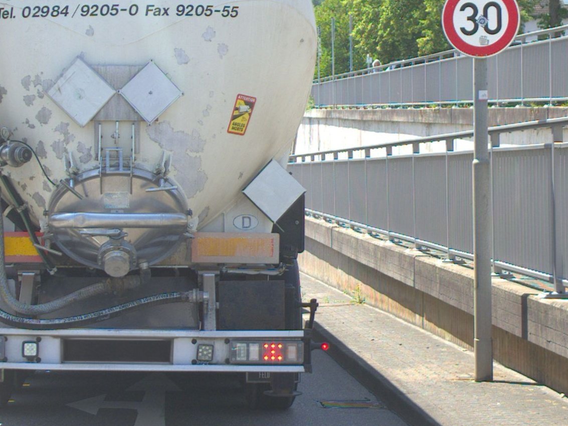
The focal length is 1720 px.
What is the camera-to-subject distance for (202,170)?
10249mm

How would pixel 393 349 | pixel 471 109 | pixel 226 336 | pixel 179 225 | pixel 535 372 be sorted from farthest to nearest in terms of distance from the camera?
pixel 471 109, pixel 393 349, pixel 535 372, pixel 226 336, pixel 179 225

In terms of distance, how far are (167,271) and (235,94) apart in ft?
4.02

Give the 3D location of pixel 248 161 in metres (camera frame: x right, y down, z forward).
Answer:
(-0.22, -0.32, 10.55)

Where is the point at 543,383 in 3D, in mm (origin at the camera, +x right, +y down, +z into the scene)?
(2003, 1311, 13373)

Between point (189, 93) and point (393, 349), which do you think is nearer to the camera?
point (189, 93)

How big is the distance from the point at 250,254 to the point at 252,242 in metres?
0.10

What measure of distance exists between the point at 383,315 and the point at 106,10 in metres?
12.1

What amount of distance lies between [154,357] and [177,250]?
73 centimetres

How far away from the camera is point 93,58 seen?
1009 cm

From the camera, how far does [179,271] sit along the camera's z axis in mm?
10788

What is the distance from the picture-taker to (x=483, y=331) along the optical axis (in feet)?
52.8

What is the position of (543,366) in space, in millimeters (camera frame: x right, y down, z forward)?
(2013, 1185, 13441)

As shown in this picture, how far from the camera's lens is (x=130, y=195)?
10047 millimetres

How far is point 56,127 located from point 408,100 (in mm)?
40105

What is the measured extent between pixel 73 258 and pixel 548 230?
4.36m

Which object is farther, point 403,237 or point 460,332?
point 403,237

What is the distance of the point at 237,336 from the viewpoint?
34.0 feet

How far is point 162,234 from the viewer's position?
9.87 m

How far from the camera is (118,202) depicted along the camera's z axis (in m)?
10.1

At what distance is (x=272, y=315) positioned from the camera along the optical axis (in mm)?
10405

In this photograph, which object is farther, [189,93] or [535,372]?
[535,372]

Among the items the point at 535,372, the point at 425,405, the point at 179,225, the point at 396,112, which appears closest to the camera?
the point at 179,225
